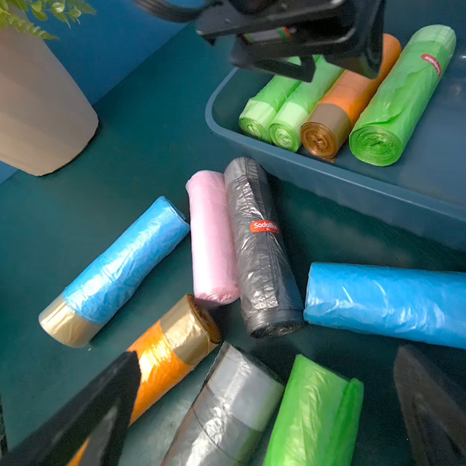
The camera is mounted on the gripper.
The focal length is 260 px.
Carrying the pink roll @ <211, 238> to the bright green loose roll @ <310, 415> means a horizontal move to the right in the frame.
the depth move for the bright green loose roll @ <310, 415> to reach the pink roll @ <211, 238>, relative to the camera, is farther
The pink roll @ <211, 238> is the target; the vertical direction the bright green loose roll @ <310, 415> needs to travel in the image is up.
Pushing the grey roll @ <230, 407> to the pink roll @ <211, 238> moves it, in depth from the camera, farther
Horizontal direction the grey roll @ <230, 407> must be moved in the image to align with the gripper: right.
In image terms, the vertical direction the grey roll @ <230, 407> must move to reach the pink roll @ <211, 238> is up.
